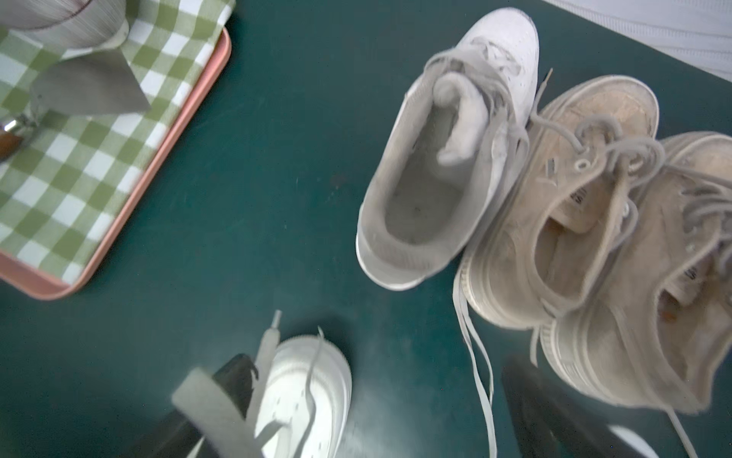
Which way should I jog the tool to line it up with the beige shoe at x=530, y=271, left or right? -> My answer: right.
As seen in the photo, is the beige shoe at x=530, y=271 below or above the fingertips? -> In the photo, the beige shoe at x=530, y=271 is above the fingertips.
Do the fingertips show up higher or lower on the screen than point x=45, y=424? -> The fingertips are higher in the photo.
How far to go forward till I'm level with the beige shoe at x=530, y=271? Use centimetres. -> Around 8.1 centimetres forward.
